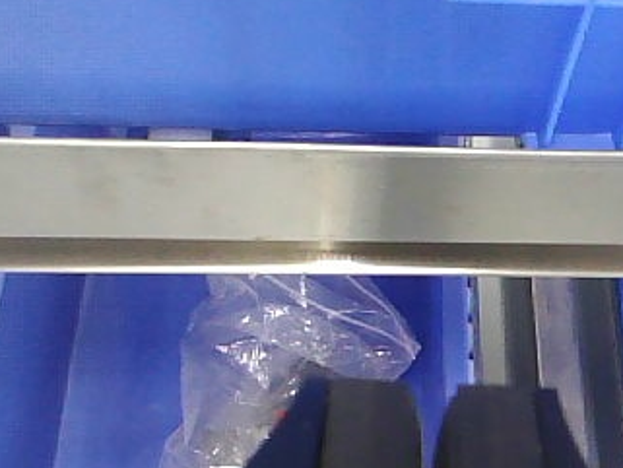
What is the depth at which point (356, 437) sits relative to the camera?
0.104m

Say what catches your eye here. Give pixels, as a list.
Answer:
- crumpled clear plastic bag (282,379)

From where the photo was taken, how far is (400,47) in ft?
0.910

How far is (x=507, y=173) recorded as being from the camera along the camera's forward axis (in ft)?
1.020

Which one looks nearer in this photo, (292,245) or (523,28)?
(523,28)

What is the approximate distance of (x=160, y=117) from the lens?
12.54 inches

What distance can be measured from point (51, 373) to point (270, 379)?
0.195 metres

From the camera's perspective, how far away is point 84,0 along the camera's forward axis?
0.267 metres

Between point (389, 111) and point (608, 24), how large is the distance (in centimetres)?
7.6

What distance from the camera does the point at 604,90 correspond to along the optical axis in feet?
0.946

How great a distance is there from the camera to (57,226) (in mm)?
367

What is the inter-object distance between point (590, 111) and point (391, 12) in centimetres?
7.8

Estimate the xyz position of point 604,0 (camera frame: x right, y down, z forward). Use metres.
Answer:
(0.077, -0.062, 0.248)

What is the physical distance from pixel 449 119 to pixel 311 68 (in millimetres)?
51

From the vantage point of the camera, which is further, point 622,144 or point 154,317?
point 154,317

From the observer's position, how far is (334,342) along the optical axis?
2.466ft

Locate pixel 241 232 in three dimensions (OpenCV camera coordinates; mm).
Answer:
(-25, -1, 359)
